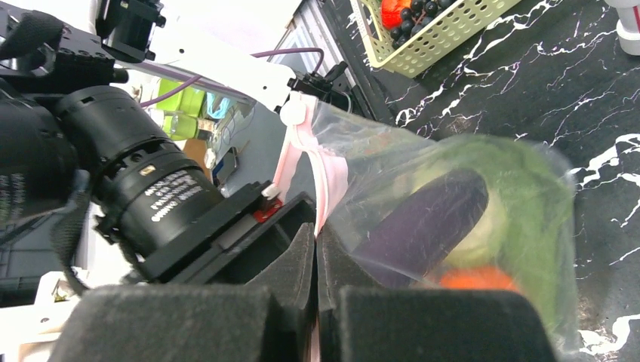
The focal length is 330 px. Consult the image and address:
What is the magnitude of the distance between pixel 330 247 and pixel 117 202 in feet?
0.411

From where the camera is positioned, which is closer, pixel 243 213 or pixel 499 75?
pixel 243 213

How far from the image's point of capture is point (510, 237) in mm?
389

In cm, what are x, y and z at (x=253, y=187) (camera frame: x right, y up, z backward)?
(-3.6, -0.2, -17.5)

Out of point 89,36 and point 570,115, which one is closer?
point 89,36

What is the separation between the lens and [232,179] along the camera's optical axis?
92.8 centimetres

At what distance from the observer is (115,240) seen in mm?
175

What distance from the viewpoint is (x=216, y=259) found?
0.491 feet

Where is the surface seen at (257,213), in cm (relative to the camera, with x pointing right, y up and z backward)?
(-3.3, -1.5, -17.5)

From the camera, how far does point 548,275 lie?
358 millimetres

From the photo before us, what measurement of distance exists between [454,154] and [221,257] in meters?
0.364

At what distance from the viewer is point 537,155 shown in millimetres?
374

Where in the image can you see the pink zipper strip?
[323,177]

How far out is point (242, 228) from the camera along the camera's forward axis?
0.162 meters

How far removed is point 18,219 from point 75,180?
2.7 centimetres

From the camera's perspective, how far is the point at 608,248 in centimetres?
31.9

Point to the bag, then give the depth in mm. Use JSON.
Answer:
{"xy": [528, 226], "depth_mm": 378}

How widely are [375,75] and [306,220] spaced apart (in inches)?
18.16

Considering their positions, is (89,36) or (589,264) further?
(589,264)
